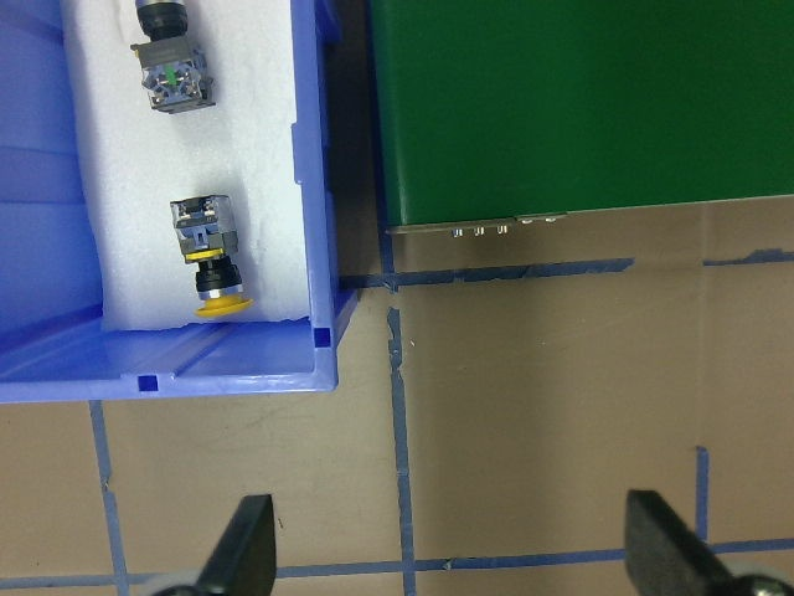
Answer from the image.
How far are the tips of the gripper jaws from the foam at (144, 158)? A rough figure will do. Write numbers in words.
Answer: thirteen inches
